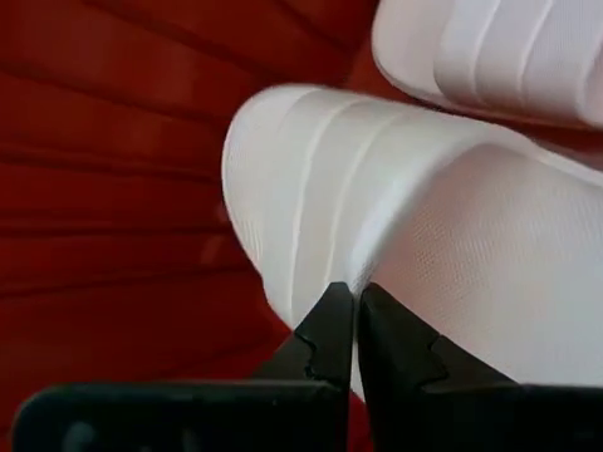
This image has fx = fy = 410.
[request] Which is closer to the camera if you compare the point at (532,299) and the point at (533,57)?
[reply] the point at (532,299)
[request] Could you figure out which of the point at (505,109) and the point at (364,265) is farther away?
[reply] the point at (505,109)
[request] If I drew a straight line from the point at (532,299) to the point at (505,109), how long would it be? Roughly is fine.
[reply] 0.10 m
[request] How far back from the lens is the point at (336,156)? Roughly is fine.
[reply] 0.13 m
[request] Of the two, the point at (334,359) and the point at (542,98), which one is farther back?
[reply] the point at (542,98)
